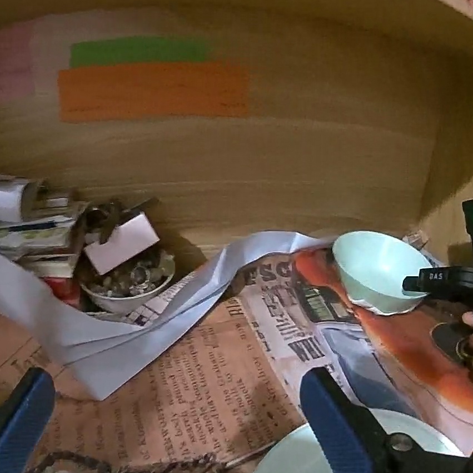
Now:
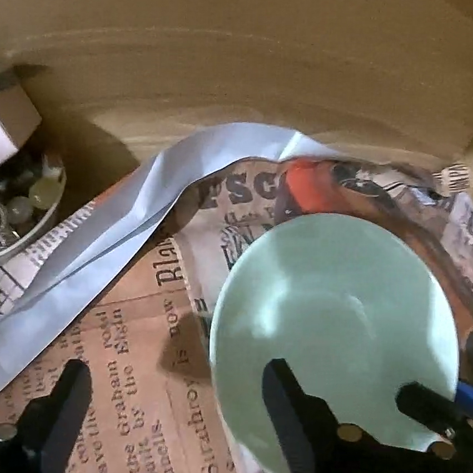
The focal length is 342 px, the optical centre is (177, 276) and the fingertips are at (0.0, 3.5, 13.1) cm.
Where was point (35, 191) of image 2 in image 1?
[162, 265]
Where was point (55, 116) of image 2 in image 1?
[162, 231]
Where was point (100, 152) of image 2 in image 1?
[186, 254]
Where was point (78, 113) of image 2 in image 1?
[174, 230]
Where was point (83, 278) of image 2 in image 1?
[190, 312]
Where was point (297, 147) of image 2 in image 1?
[299, 242]
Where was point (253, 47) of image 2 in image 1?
[272, 187]
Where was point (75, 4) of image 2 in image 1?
[176, 167]
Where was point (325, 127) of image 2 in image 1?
[317, 227]
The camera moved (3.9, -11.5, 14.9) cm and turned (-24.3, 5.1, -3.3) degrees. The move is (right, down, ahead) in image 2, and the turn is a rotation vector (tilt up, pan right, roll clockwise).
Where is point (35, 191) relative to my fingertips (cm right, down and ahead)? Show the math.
Match in image 1: (162, 265)
Lens distortion: too large to triangulate
Depth by eye ~ 18.2 cm
Right of the camera ~ -8.2 cm
Down from the camera ~ -4.9 cm
From the fingertips = (right, down, depth) - fingertips = (-8.2, -4.9, 18.2) - (0.0, 3.5, 13.1) = (-8.2, -8.4, 5.1) cm
Is that point where the fingertips would close? no
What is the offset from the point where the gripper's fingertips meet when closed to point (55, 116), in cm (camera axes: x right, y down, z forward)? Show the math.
Match in image 1: (162, 231)
Lens distortion: too large to triangulate
Depth by eye ~ 21.0 cm
Right of the camera ~ -8.5 cm
Down from the camera ~ -11.2 cm
From the fingertips = (right, down, depth) - fingertips = (-8.5, -11.2, 21.0) - (0.0, 3.5, 13.1) = (-8.5, -14.7, 7.9) cm
Is that point where the fingertips would close? no
